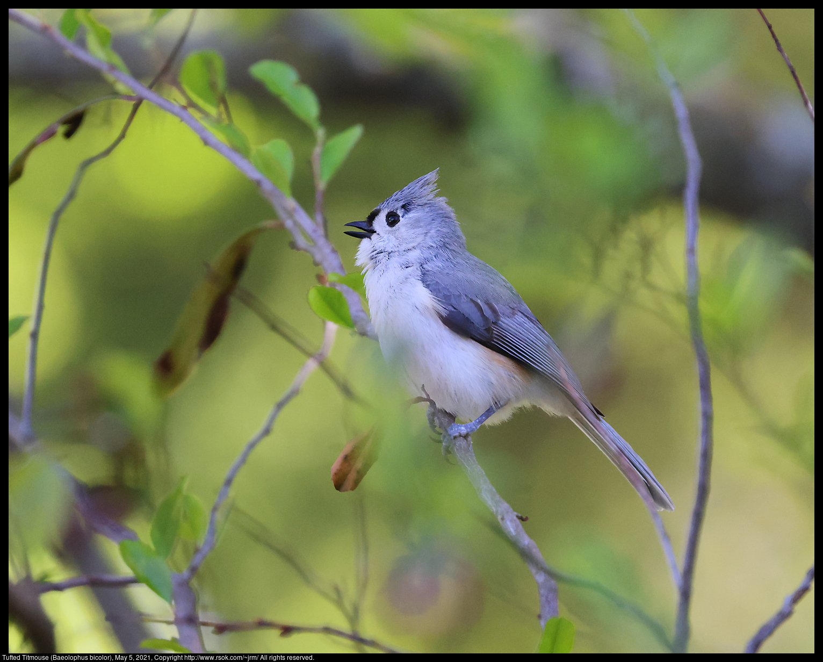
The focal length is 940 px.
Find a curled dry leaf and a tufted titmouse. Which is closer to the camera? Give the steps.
Curled dry leaf: at (203, 314), depth: about 27.8 cm
Tufted titmouse: at (469, 328), depth: about 33.4 cm
Compare the depths: 27.8 < 33.4
Answer: curled dry leaf
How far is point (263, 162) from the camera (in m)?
0.26
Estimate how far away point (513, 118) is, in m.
0.26
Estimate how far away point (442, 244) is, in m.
0.37
